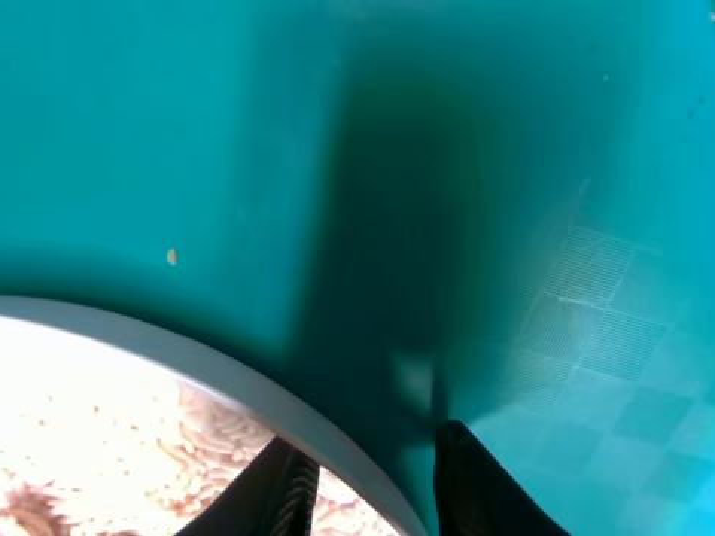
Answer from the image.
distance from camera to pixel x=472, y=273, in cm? ~8.6 cm.
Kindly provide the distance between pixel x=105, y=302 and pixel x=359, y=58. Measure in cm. ~6.5 cm.
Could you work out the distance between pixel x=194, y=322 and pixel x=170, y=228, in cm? ~1.8 cm.
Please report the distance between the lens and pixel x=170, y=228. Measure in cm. ~9.0 cm.
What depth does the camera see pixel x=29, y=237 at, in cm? ~9.4 cm.
